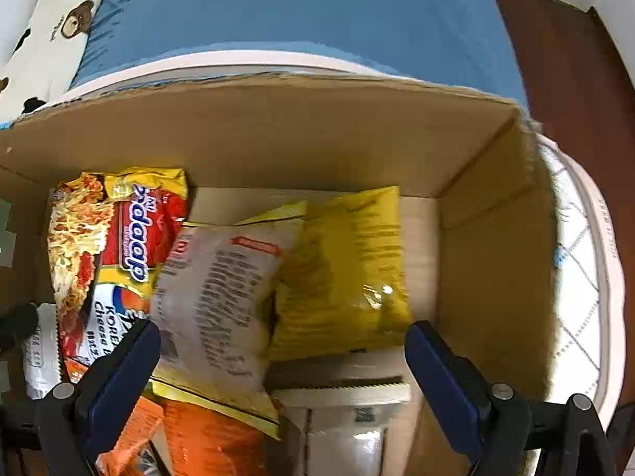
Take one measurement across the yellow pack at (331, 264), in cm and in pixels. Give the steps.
Actual size ≈ 9.0 cm
Opposite edges: (326, 202), (340, 352)
Apparent size = √((340 - 326)² + (352 - 202)²) = 151 px
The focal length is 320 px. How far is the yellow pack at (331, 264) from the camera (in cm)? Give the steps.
Depth = focal length × actual size / apparent size = 320 × 9.0 / 151 = 19.1 cm
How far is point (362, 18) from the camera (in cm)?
52.4
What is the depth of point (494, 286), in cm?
12.6
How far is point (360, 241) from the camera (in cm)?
18.1
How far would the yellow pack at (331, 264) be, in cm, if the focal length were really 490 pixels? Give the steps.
Depth = focal length × actual size / apparent size = 490 × 9.0 / 151 = 29.2 cm
